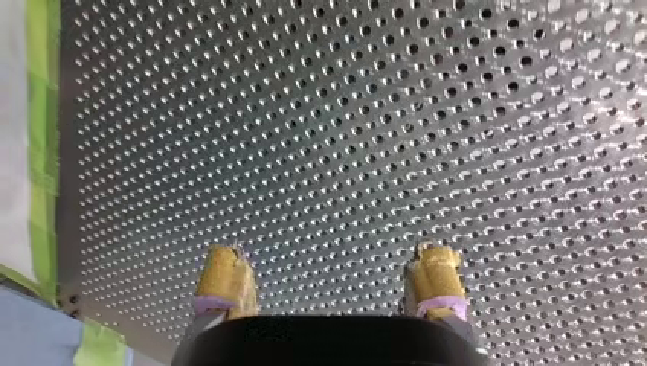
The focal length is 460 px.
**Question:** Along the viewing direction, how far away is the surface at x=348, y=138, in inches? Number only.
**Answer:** 16.2

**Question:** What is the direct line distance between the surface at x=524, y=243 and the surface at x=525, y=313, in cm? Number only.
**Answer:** 7.9

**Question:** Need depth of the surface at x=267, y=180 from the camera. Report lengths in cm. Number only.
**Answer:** 46.5

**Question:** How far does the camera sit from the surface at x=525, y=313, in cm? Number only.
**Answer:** 43.7

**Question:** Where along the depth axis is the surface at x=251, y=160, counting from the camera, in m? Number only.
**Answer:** 0.457

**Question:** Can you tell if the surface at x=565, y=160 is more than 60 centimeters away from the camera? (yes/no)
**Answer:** no

